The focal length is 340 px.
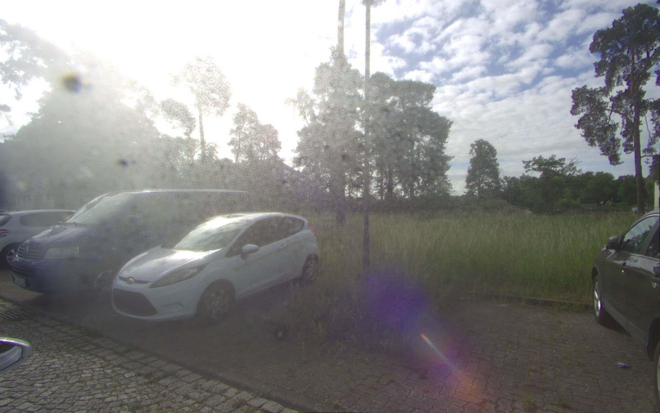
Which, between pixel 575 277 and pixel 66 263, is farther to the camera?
pixel 575 277

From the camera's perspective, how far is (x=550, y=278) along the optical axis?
19.9 feet

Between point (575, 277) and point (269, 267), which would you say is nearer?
point (269, 267)

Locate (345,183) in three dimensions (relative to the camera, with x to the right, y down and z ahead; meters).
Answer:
(0.83, -1.51, 18.11)

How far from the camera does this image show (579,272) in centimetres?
599

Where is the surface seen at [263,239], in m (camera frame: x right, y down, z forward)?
(-1.27, 0.48, 6.34)

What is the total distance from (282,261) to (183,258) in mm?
1770

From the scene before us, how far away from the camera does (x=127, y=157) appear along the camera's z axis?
38.0 meters

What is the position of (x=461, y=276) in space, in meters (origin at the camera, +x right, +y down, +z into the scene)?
(2.64, 1.22, 6.78)

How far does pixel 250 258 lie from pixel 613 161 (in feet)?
148

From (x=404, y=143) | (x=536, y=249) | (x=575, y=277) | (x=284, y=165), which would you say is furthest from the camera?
(x=284, y=165)

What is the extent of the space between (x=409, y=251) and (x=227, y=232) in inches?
145

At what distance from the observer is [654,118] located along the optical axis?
1354 inches

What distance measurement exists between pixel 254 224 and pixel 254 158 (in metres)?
62.5

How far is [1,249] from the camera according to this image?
865 cm

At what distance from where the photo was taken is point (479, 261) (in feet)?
23.1

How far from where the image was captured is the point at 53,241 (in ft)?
17.7

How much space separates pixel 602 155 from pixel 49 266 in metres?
47.7

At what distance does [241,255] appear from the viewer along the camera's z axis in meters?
5.17

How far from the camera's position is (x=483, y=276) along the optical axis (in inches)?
251

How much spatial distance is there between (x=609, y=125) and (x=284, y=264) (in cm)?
4457

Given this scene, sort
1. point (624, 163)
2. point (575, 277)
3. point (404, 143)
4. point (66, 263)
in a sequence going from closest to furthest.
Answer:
point (66, 263) < point (575, 277) < point (624, 163) < point (404, 143)
